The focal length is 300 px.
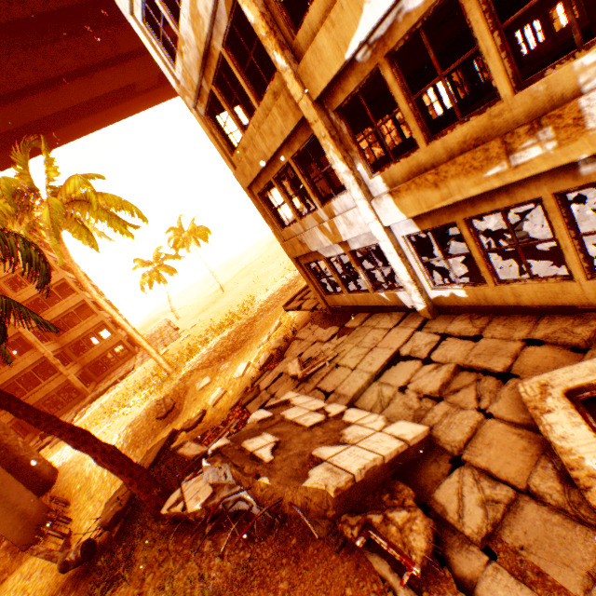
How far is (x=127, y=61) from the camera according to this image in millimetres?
17453

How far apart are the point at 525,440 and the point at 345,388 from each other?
366 cm

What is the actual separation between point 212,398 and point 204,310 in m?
24.6

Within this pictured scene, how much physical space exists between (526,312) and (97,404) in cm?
2810

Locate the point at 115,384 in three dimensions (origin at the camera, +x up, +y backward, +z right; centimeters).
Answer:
(-752, -2600, -1597)

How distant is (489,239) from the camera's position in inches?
342

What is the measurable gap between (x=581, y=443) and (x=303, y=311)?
11954 mm

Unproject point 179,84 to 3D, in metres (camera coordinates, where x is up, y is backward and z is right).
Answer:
(6.98, -9.73, -3.88)

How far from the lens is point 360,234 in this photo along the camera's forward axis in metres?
7.66

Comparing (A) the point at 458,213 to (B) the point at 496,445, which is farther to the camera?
(A) the point at 458,213

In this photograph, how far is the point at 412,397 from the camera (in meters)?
5.73

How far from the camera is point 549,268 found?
6.10m

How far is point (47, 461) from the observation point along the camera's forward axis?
16.6m

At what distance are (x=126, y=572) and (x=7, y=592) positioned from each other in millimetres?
10801

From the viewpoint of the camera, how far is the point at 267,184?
9.80 metres

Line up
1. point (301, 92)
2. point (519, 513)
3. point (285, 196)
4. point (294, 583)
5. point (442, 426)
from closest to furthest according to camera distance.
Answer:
1. point (519, 513)
2. point (294, 583)
3. point (442, 426)
4. point (301, 92)
5. point (285, 196)

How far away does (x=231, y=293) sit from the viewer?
39281mm

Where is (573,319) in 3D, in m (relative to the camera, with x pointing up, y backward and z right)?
(-0.36, -4.97, 4.59)

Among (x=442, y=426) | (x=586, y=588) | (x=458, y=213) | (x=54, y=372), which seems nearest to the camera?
(x=586, y=588)

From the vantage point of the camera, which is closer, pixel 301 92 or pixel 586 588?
pixel 586 588

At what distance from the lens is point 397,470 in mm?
4672

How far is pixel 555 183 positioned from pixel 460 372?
3354 mm

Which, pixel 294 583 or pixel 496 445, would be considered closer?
pixel 294 583
